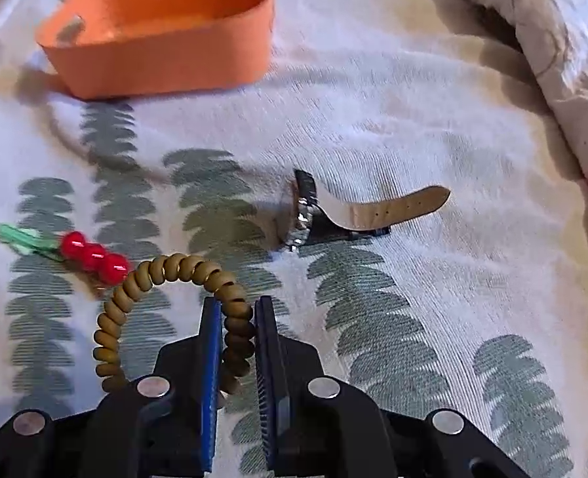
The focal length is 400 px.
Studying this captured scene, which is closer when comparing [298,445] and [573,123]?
[298,445]

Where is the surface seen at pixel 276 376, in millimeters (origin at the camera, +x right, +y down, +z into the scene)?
(-3, 29, 82)

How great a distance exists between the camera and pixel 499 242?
242mm

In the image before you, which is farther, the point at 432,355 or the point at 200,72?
the point at 200,72

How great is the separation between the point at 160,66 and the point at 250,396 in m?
0.234

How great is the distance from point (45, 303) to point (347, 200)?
0.646ft

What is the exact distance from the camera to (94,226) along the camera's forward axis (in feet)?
0.805

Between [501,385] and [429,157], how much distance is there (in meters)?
0.156

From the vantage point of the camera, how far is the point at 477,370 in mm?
189

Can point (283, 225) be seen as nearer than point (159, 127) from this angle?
Yes

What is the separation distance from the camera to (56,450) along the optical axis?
58mm

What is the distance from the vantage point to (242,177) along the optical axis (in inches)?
9.84

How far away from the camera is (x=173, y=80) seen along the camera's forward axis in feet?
0.940

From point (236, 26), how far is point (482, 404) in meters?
0.274

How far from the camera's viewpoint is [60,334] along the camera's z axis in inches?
7.99

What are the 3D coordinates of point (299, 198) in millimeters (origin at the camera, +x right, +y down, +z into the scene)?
(3, -20, 205)

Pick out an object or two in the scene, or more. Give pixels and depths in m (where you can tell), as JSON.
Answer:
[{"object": "bead bracelet", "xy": [165, 306]}, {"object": "wristwatch", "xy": [313, 218]}, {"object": "hair clip", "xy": [77, 247], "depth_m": 0.221}]

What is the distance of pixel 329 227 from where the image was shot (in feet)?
0.791
